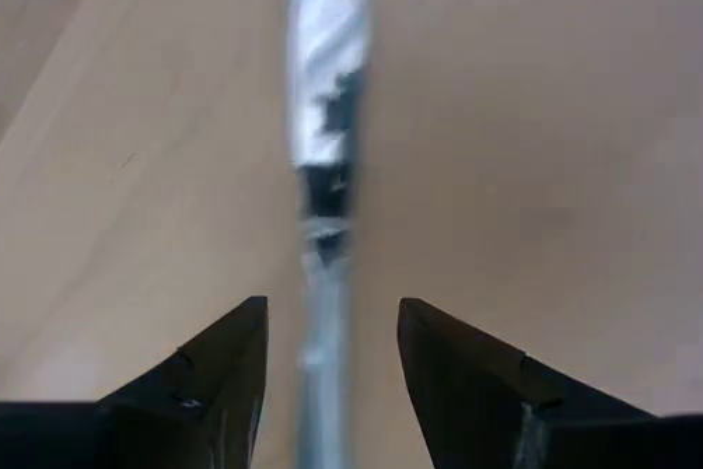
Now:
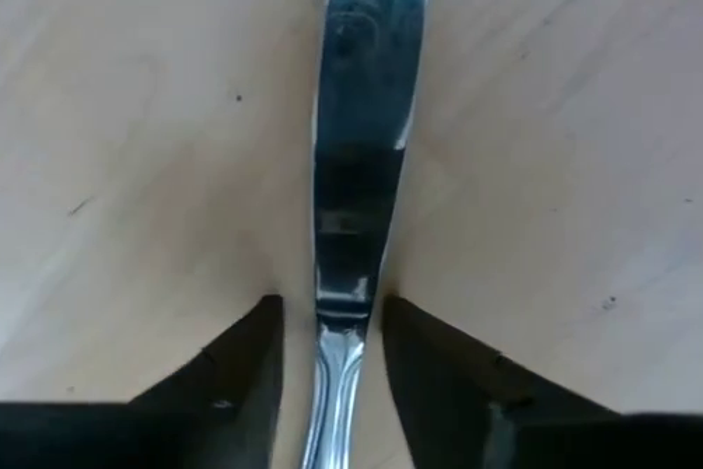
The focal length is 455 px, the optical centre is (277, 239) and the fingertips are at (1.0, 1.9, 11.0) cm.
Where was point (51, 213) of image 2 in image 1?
[111, 171]
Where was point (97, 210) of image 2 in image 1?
[139, 167]
